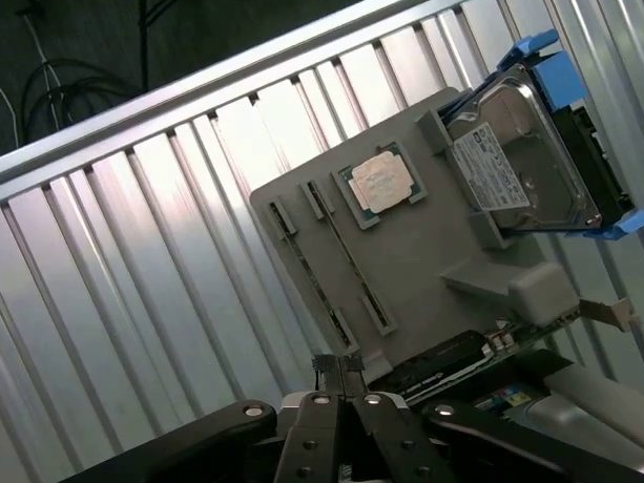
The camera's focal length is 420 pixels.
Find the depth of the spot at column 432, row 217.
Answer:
Maybe 36.3 cm.
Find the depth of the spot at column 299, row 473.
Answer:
Around 7.7 cm.
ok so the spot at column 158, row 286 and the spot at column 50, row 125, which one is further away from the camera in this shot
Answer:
The spot at column 50, row 125.
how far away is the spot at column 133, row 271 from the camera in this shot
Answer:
Looks like 36.7 cm.
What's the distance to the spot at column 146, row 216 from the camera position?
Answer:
It's about 36.7 cm away.
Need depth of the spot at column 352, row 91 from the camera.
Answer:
Depth: 37.1 cm.
